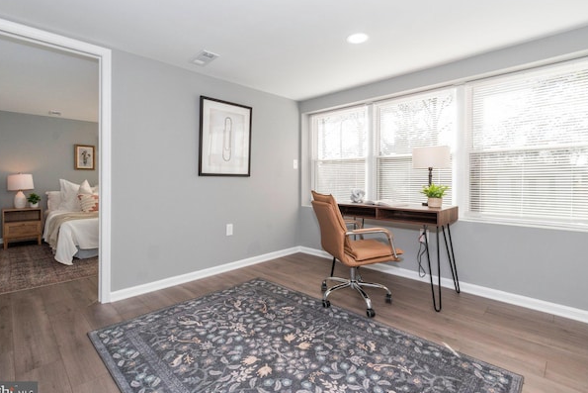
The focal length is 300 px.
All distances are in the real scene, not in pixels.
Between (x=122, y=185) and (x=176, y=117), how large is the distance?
2.89 ft

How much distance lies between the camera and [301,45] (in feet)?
8.52

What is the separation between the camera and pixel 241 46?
261 centimetres

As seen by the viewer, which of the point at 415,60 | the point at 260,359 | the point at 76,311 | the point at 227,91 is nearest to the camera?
the point at 260,359

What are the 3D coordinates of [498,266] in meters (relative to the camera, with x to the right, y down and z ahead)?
(1.87, 0.64, 2.82)

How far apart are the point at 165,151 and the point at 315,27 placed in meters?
1.85

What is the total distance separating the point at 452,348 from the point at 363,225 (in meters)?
1.77

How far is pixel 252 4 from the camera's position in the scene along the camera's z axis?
1.99m

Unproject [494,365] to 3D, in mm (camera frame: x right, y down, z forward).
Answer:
(1189, 1003, 1831)

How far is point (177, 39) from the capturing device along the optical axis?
2.47 m

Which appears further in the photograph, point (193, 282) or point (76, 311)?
point (193, 282)

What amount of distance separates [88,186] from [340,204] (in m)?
4.69

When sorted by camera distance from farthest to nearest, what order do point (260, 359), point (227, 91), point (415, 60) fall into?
1. point (227, 91)
2. point (415, 60)
3. point (260, 359)

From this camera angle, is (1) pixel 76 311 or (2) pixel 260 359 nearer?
(2) pixel 260 359

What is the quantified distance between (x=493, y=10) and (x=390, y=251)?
1.93 meters

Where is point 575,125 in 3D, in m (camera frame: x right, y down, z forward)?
(2.28, -0.58, 2.49)

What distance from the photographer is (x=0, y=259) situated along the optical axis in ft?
13.0

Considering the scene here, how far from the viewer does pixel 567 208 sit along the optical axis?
8.34 feet

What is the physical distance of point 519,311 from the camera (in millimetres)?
2590

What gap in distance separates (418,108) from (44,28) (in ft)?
11.5

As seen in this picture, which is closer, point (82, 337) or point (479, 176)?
point (82, 337)

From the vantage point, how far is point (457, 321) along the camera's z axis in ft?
7.89

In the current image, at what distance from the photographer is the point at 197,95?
10.6 feet
